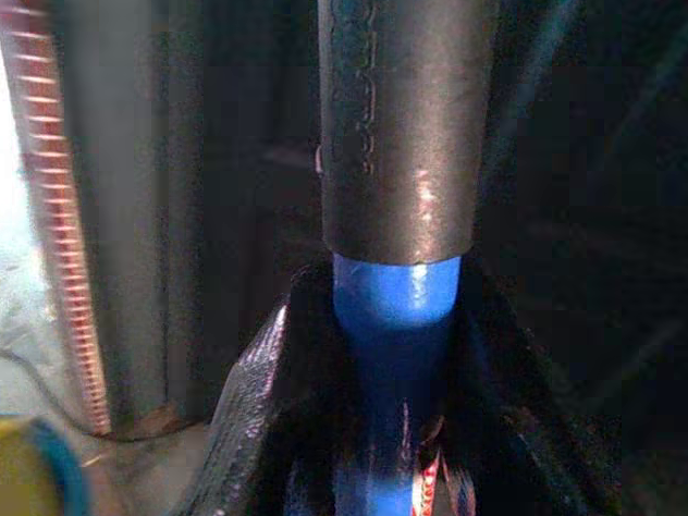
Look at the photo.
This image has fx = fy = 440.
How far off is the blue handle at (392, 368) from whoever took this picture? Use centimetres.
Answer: 6.9 cm.
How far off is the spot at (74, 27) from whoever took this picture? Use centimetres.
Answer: 40.3 cm.
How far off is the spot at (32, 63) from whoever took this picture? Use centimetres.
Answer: 40.8 cm.
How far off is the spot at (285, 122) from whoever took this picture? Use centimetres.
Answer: 45.8 cm.
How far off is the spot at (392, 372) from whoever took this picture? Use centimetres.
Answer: 6.9 cm.
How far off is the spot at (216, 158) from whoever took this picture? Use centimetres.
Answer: 49.4 cm.
